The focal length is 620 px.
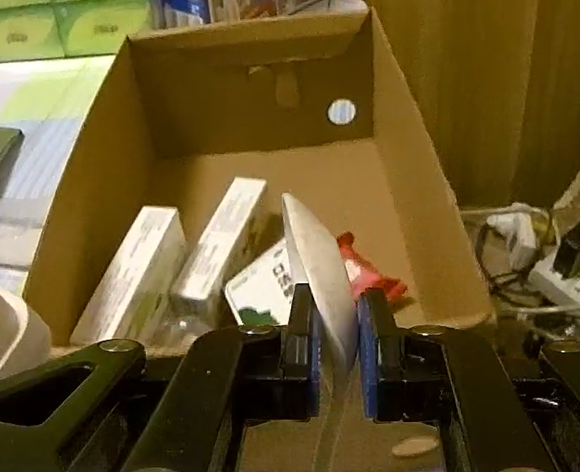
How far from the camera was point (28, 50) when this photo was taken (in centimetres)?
76.5

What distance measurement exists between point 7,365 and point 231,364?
0.119 metres

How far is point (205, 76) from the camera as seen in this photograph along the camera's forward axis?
0.526m

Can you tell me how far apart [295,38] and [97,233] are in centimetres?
23.3

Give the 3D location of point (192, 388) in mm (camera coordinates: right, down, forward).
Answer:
(-13, 20, 80)

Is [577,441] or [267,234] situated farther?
[267,234]

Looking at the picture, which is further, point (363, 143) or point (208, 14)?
point (208, 14)

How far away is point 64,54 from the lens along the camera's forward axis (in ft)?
2.510

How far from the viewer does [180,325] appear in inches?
15.64

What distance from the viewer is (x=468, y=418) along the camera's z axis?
0.071 metres

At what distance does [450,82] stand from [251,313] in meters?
0.663

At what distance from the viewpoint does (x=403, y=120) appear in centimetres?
41.7

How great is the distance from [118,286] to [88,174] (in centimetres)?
8.1

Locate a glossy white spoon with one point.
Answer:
(322, 276)

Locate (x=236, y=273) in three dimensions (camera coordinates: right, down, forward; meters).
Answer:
(-0.038, 0.027, 0.450)

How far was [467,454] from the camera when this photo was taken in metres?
0.064

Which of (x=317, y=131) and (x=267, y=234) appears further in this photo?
(x=317, y=131)

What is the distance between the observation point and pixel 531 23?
0.859 meters
